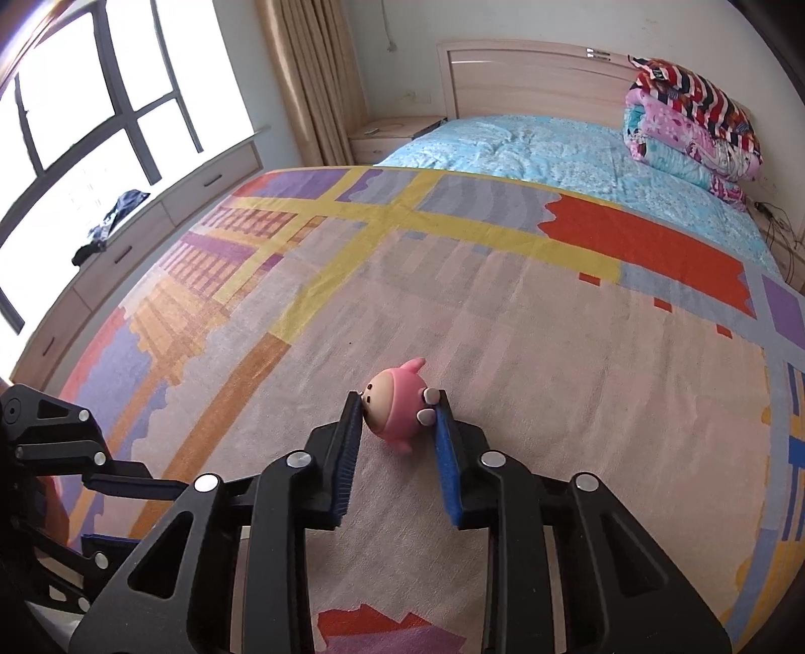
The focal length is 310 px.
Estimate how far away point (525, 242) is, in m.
0.183
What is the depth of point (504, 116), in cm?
135.3
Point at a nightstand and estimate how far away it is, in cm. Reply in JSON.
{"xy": [370, 146], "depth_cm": 155.0}
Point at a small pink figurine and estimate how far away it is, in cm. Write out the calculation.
Position in the image: (398, 400)
Endpoints: (375, 434), (422, 378)
Apparent span = sqrt((422 - 375)**2 + (434 - 378)**2) = 73 px
Actual span ~ 2.7 cm
Distance = focal length * actual span / apparent span = 310 * 2.7 / 73 = 11.5 cm
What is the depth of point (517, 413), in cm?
12.0
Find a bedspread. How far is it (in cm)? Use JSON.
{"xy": [605, 341], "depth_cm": 12.9}
